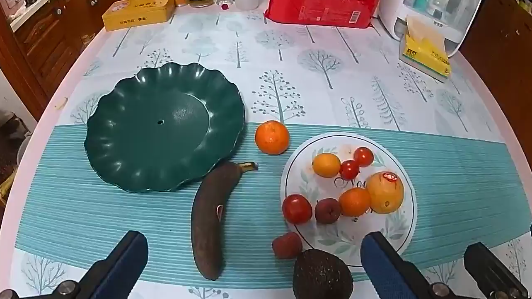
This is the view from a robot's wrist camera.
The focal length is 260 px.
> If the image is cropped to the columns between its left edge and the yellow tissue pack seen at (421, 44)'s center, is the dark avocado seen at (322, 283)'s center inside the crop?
Yes.
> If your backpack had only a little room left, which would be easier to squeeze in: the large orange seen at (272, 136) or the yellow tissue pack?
The large orange.
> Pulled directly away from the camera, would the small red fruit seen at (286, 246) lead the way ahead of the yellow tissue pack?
No.
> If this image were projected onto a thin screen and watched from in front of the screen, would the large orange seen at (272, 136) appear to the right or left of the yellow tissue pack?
Left.
